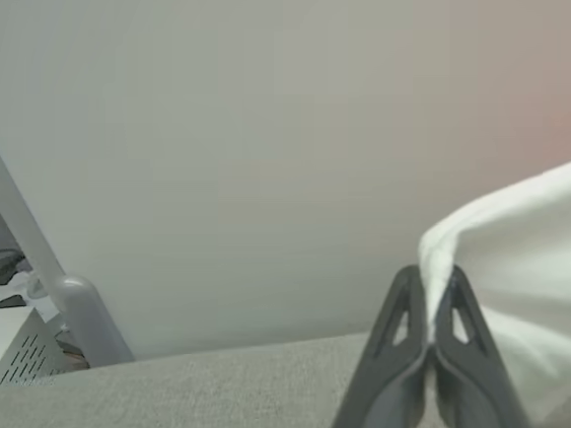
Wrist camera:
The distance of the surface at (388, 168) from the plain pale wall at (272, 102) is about 0.11 m.
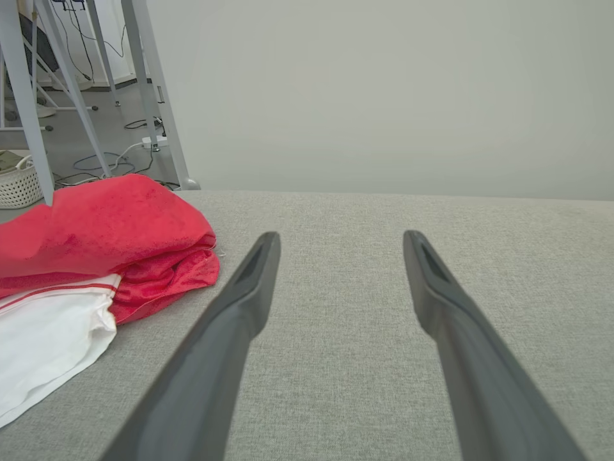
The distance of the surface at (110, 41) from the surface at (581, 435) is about 3.19 m.
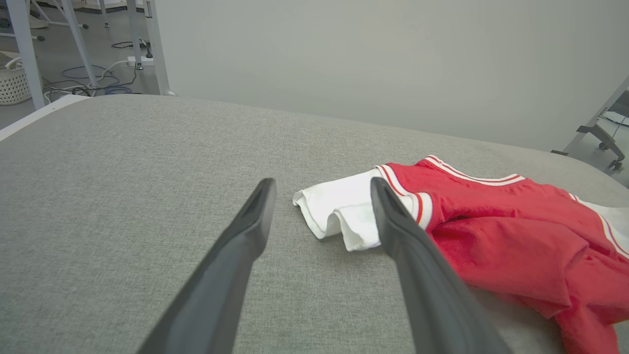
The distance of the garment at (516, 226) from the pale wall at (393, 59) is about 0.49 m.
